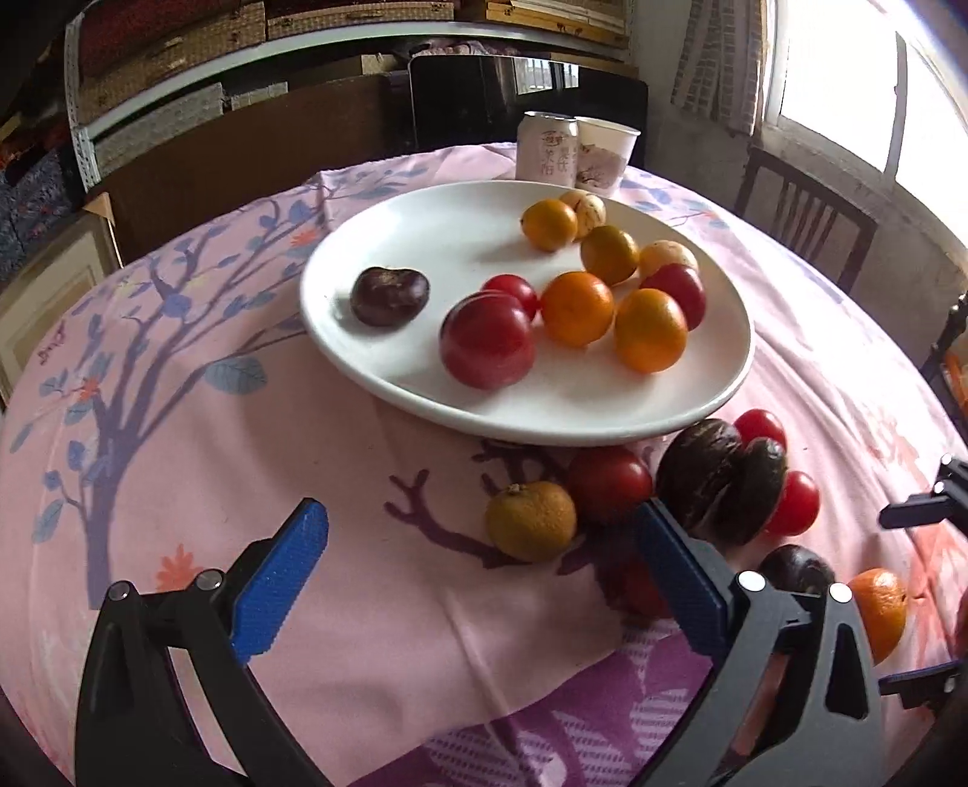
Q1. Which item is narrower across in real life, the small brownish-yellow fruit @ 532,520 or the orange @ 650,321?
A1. small brownish-yellow fruit

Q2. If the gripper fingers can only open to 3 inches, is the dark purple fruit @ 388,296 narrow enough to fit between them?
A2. Yes.

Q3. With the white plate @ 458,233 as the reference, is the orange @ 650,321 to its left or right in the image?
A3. right

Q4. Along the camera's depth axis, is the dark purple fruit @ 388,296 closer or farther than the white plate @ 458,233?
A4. closer

